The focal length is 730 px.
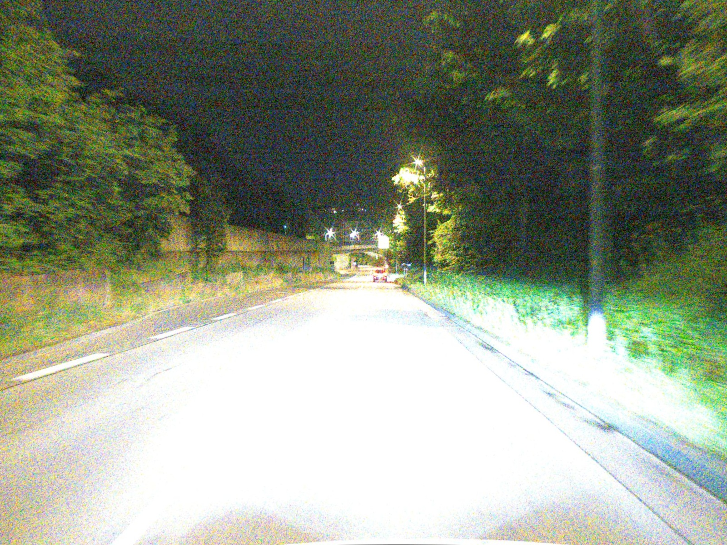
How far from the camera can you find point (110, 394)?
9069 millimetres

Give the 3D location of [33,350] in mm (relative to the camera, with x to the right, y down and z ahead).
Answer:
(-5555, 1246, 12622)

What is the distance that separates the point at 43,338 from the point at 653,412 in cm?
1085

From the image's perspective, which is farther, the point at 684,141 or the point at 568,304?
the point at 568,304

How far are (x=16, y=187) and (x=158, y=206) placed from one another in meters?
7.72

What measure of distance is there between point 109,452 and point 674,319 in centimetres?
850

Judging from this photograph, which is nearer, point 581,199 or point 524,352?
point 524,352

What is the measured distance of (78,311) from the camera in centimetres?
1781

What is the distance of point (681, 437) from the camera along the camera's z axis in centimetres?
596

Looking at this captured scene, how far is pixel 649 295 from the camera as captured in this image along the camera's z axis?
12617 mm

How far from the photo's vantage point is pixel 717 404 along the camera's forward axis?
21.0 ft

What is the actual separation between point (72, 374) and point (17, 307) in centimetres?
480

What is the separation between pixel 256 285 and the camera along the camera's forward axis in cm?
5320

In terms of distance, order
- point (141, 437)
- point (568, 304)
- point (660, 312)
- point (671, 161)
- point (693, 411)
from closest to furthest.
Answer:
point (693, 411) → point (141, 437) → point (660, 312) → point (671, 161) → point (568, 304)

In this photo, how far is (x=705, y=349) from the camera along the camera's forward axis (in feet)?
31.1

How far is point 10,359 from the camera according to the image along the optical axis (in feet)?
38.0

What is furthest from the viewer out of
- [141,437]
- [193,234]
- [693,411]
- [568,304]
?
[193,234]

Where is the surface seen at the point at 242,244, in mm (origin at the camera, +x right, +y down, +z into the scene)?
(-10374, -2341, 63517)

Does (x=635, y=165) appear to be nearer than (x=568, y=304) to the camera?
Yes

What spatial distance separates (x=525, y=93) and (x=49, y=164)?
1168 cm

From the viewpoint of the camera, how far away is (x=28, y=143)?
666 inches

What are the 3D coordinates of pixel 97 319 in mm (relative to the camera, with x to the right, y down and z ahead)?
(-6596, 1117, 18560)

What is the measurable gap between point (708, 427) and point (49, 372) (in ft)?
29.3
